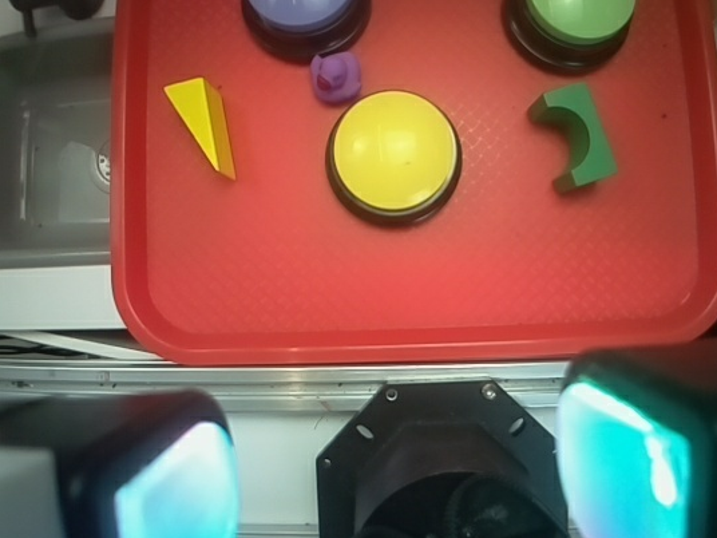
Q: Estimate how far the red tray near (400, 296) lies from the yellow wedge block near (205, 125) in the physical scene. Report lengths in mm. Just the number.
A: 160
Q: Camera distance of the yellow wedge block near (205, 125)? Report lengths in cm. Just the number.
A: 26.1
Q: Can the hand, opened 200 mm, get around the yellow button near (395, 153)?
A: yes
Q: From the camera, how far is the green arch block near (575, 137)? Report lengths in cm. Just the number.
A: 28.2
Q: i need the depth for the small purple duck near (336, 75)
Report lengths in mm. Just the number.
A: 269
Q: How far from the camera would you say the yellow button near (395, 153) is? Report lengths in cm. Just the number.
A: 26.3
